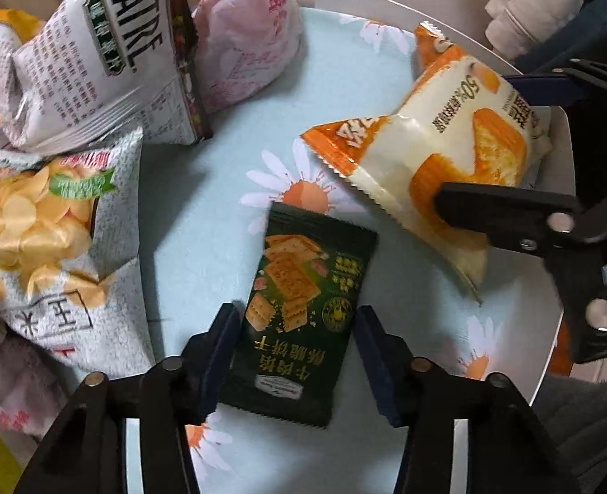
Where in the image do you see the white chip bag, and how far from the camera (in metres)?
[118, 60], 0.058 metres

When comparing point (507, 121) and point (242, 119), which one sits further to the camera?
point (242, 119)

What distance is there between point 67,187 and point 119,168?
0.023 metres

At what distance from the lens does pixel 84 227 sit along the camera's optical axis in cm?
7.9

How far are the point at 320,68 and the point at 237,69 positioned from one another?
65 millimetres

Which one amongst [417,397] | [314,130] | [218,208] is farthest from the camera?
[218,208]

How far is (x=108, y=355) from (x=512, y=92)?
0.721 ft

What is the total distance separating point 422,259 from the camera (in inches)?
5.02

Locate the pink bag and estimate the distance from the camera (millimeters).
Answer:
(248,42), 89 millimeters

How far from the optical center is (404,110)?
3.51 inches

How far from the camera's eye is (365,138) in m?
0.100

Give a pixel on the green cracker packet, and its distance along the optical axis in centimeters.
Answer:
[305,313], 11.5 centimeters

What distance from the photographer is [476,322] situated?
120mm

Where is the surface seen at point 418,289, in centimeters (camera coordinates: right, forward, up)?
(5.5, 12.5, -2.0)

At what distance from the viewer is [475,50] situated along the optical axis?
0.392 ft

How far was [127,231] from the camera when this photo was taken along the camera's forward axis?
101 mm

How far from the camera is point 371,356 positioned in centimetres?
9.3

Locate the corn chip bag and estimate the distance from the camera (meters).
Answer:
(59, 245), 0.075 meters

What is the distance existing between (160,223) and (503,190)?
0.488 ft

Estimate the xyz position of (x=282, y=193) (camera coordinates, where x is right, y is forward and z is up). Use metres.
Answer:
(-0.010, 0.134, 0.026)

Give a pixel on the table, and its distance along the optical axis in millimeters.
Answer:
(217, 218), 131 millimeters

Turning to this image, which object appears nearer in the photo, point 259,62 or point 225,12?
point 225,12
